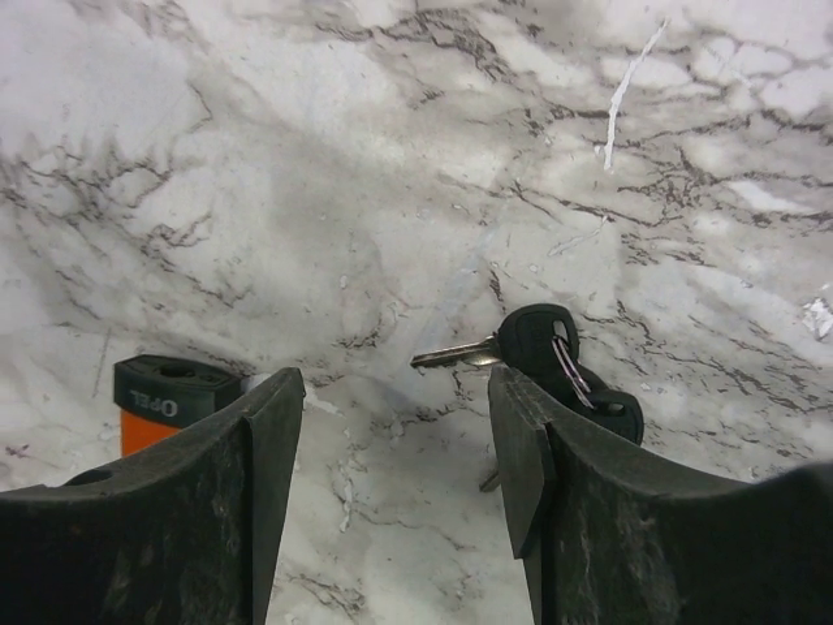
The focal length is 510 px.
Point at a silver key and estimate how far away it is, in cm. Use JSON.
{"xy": [484, 352], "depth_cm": 16.7}
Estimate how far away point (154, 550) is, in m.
0.064
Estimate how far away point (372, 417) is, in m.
0.180
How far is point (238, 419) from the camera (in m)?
0.102
